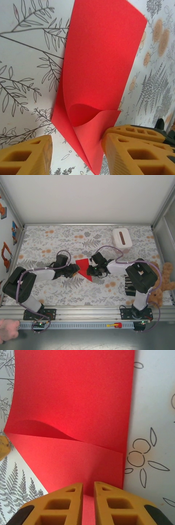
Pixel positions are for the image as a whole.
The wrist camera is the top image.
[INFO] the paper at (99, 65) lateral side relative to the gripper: right
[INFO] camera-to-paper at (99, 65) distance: 4.8 in
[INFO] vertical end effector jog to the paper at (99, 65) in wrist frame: up: 1.4 in
